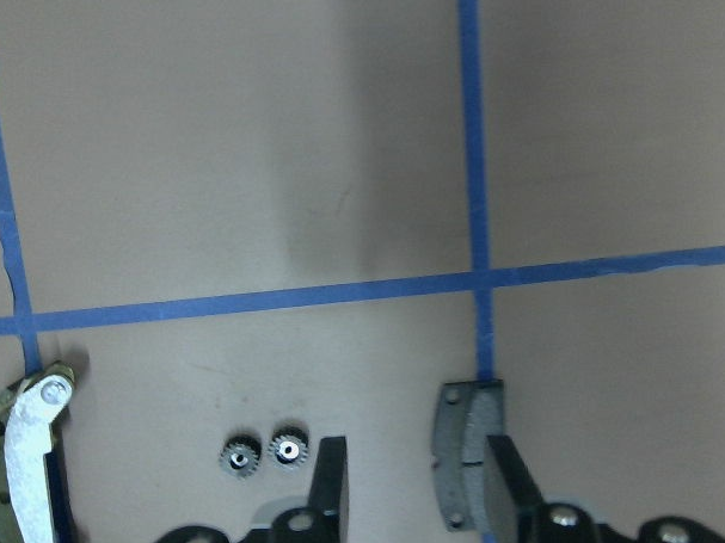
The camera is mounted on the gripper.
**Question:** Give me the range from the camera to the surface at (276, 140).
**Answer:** Around 0.278 m.

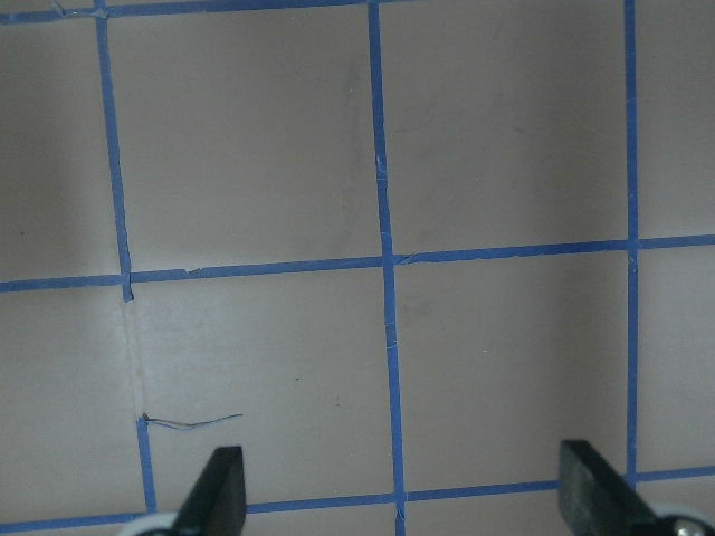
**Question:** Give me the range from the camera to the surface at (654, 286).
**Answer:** Around 0.509 m.

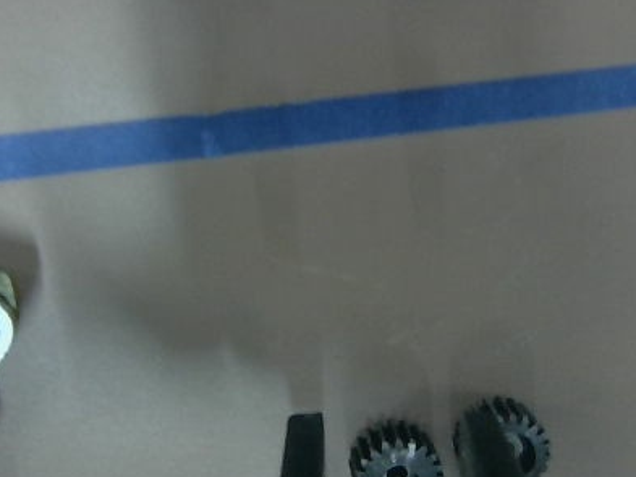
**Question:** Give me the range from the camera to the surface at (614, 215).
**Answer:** Around 0.186 m.

